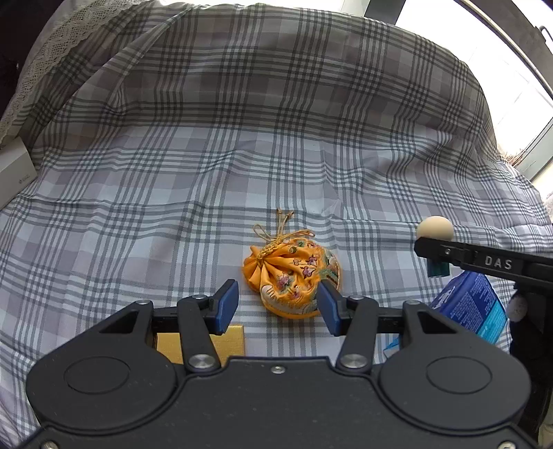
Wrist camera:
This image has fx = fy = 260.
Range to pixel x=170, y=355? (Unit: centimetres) 17.0 centimeters.
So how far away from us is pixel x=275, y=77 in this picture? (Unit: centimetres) 33.7 centimeters.
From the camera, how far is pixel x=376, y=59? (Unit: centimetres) 32.2 centimeters.
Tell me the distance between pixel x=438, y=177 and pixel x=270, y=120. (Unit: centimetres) 33.9 centimeters.
